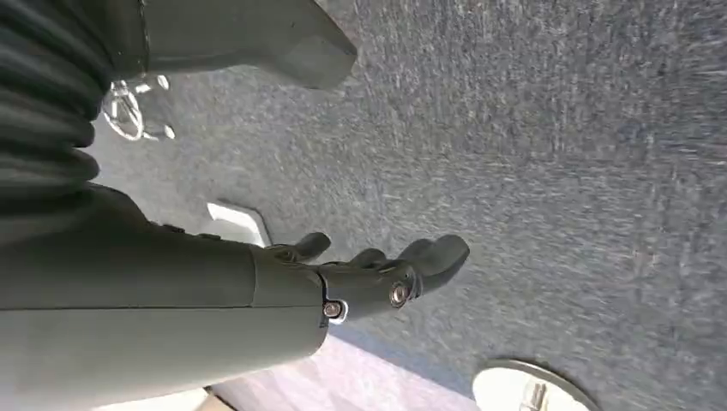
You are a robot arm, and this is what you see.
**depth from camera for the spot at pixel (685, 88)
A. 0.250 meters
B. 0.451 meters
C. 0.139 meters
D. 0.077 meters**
B

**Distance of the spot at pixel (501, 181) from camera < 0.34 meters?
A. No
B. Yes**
A

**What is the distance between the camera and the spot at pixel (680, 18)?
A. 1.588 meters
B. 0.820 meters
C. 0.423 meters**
C

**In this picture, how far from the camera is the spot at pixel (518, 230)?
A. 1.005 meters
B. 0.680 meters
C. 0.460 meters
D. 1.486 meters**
B

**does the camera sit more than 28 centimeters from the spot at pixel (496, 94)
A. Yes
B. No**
A

